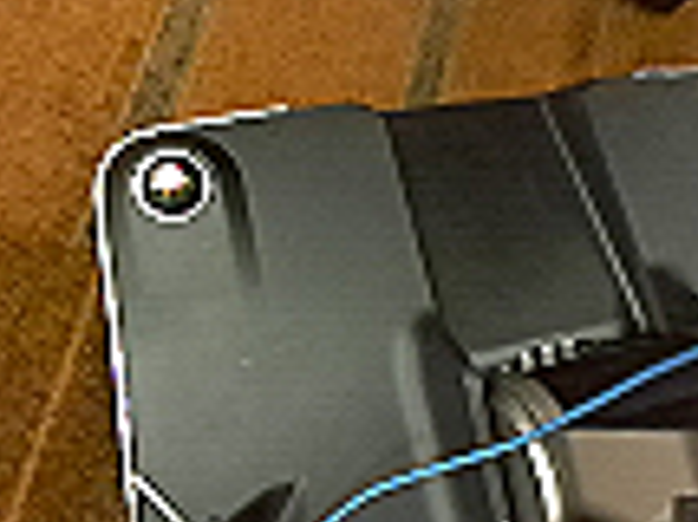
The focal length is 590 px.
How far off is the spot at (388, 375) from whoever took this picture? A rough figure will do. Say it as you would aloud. seventeen inches
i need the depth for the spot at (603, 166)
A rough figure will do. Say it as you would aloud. twenty inches
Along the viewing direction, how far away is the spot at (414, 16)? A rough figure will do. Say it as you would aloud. thirty-three inches
